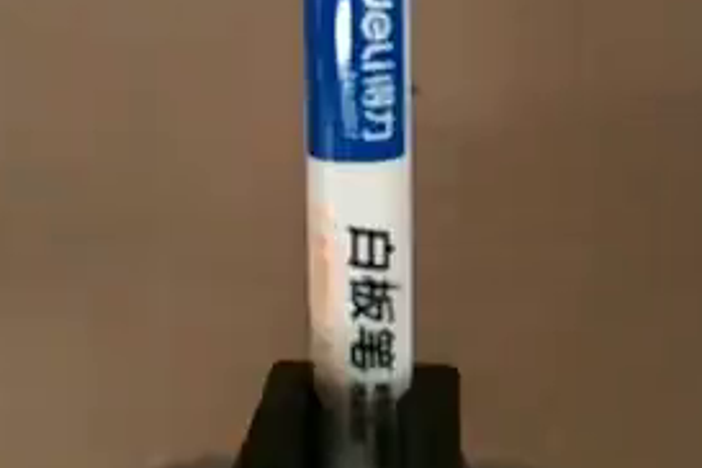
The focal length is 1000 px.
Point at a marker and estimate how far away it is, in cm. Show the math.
Location: (356, 29)
Opposite edges: (306, 200), (409, 198)
Apparent span = √((409 - 306)² + (200 - 198)²) = 103 px
Physical span ≈ 1.4 cm
Depth = focal length × physical span / apparent span = 1000 × 1.4 / 103 = 13.6 cm
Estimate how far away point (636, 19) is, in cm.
25.9
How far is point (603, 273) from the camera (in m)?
0.280
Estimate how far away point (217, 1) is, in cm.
25.8
